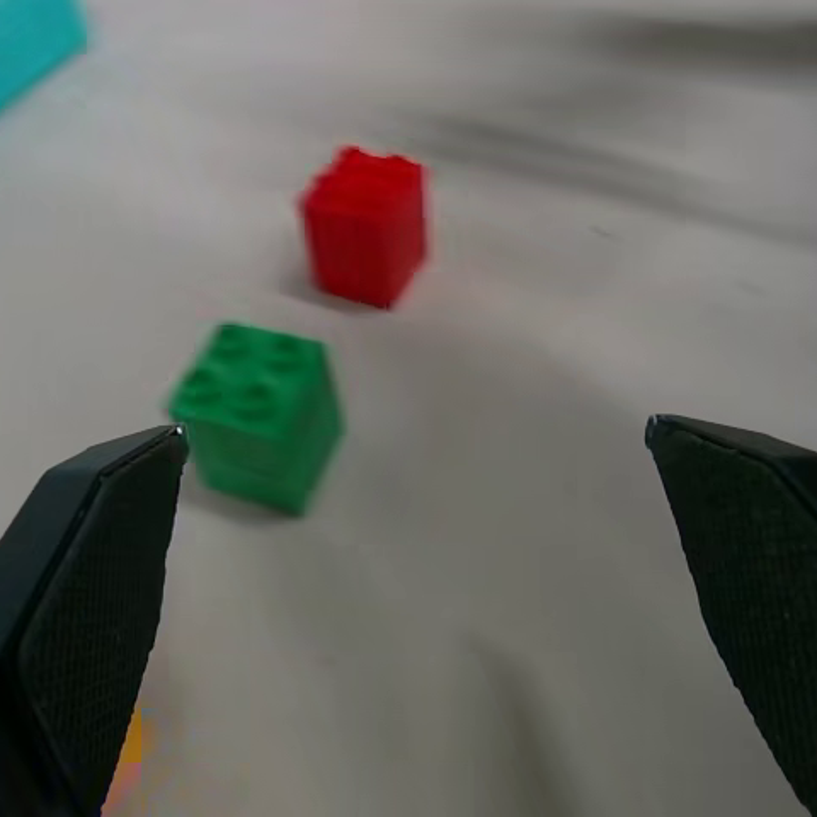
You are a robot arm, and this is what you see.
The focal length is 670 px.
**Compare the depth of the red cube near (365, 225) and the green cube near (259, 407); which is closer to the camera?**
Going with the green cube.

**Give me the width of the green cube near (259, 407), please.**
About 4.4 centimeters, judging by the image.

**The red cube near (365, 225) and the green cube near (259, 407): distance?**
7.5 centimeters

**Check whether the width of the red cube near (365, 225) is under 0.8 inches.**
No.

